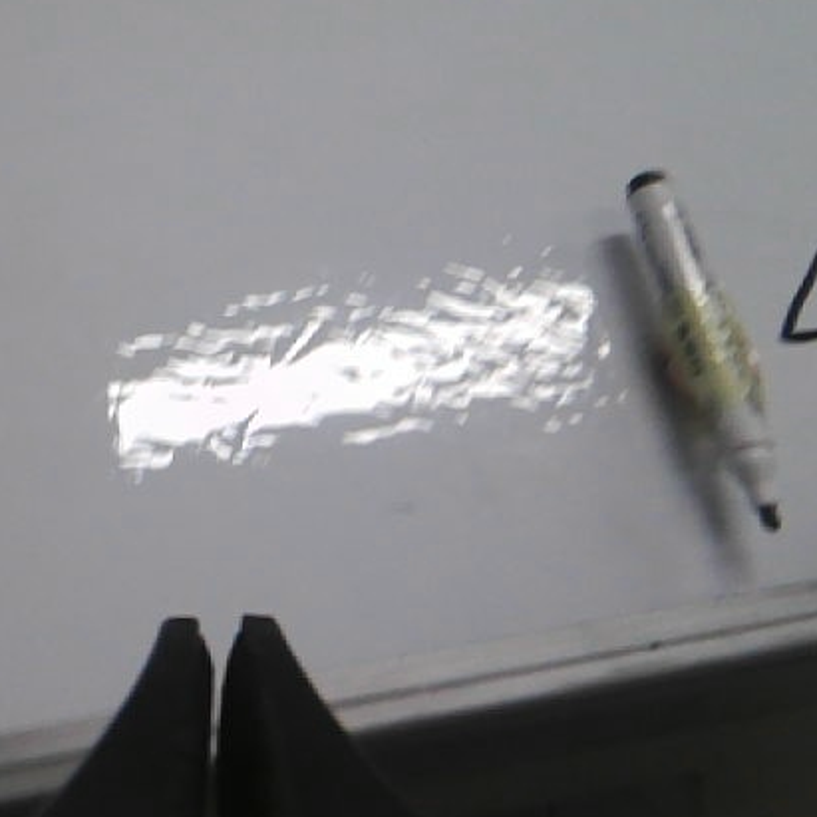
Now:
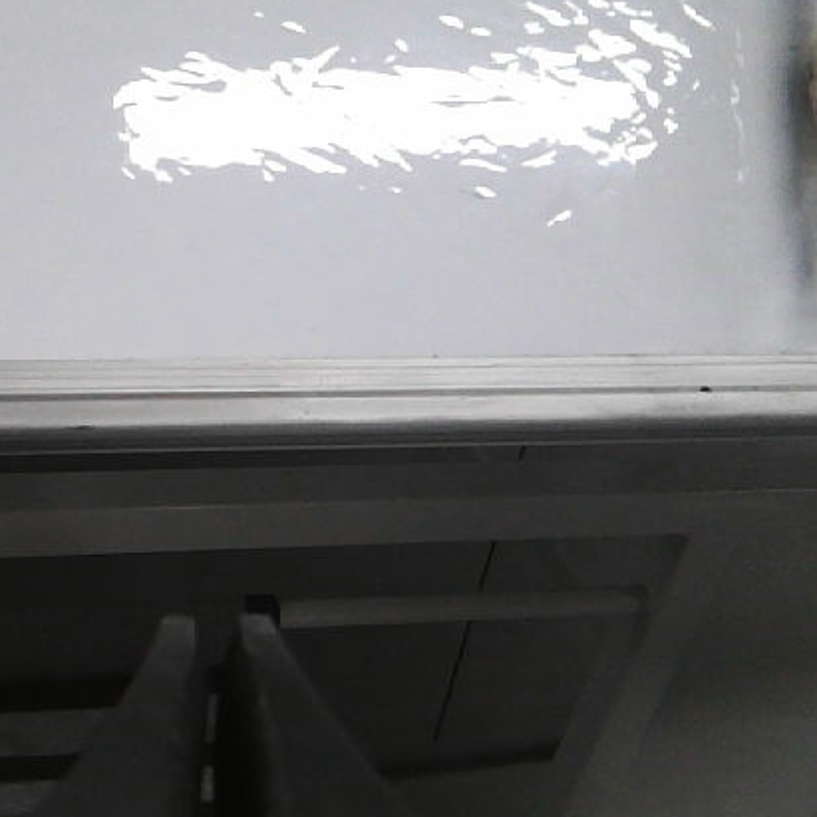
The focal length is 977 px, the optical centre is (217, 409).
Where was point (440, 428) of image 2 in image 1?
[420, 725]
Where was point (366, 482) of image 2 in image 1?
hidden
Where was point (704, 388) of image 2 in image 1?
[654, 645]
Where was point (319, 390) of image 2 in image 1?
hidden
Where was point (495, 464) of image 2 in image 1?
[481, 750]
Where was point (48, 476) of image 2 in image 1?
out of view
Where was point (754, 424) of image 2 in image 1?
[707, 672]
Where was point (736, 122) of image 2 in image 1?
[618, 403]
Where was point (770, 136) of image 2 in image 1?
[650, 409]
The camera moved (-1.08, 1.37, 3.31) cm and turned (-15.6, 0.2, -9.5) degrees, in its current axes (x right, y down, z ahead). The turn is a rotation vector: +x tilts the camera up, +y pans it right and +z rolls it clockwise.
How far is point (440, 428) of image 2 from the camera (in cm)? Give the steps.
In image 1: (420, 725)
Lens distortion: small
With the camera's turn undone = (420, 725) rotated by (15.6, -0.2, 9.5) degrees = (375, 477)
Disparity in x = 375 - 440 = -65 px
Pixels from centre = 375 - 217 = 158 px
Depth = (focal length · move right - pixels from centre · move ahead) / disparity = (977 · (-1.08) - 158 · 3.31) / (-65) = (-1055.16 - 522.98) / (-65) = -1578.14 / (-65) = 24.3 cm
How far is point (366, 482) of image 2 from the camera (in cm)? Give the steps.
In image 1: hidden, so can't triangulate
Estimated depth ≈ 25.3 cm
